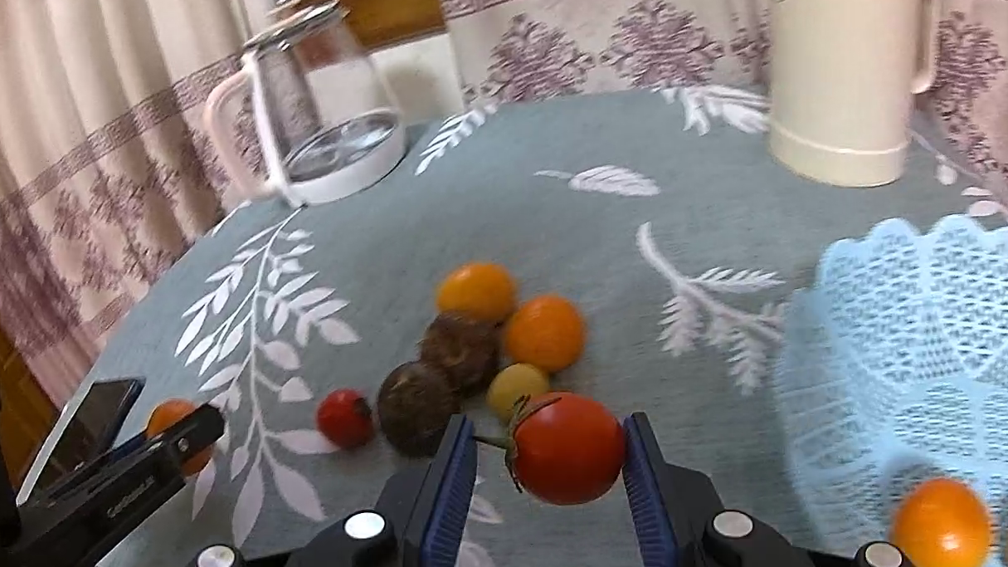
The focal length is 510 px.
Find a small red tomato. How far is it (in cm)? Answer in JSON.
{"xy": [343, 418], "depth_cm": 22.7}
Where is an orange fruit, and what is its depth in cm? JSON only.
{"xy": [546, 332], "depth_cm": 23.6}
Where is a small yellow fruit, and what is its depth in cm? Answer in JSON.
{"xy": [518, 381], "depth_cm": 22.5}
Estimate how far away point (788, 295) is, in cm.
25.5
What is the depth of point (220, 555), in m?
0.062
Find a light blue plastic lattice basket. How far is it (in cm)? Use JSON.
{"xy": [952, 351], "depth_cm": 19.3}
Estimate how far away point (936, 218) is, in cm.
27.6
